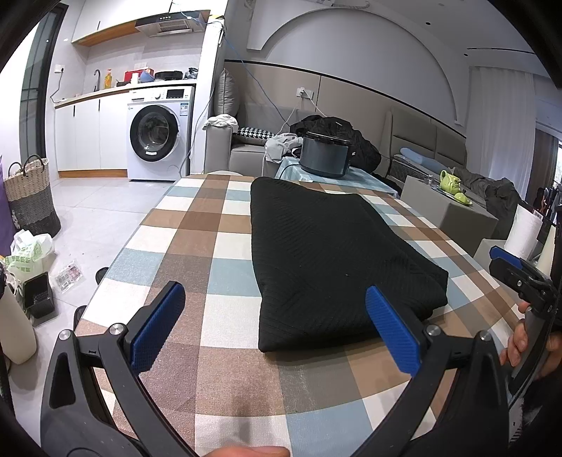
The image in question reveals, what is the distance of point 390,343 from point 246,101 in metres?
2.690

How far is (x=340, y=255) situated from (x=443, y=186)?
1.048m

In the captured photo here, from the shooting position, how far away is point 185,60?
193.0cm

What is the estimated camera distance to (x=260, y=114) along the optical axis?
228.5 centimetres

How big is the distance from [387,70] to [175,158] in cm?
304.2

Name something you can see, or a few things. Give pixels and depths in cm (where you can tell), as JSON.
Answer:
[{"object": "black knit garment", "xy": [326, 253]}, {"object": "washing machine", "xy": [160, 139], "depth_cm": 176.7}, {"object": "checked tablecloth", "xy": [210, 253], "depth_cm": 31.2}, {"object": "dark rice cooker", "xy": [324, 156], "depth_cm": 114.4}, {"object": "woven basket", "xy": [31, 196]}]

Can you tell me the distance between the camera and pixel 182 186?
1.743ft

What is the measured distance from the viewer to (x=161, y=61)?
1.870m

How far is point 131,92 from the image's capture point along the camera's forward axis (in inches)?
58.80

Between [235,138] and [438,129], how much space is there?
3.348m

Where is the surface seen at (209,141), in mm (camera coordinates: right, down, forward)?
(-528, -639, 1599)

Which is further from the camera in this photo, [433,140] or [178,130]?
[433,140]

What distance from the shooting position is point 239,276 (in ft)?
0.916

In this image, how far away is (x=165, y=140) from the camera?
69.54 inches

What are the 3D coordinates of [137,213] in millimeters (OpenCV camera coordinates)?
(-1041, -62, 1403)

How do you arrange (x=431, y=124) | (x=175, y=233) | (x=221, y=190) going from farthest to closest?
(x=431, y=124)
(x=221, y=190)
(x=175, y=233)

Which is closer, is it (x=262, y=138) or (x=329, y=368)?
(x=329, y=368)

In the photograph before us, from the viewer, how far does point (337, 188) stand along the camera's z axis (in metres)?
0.702
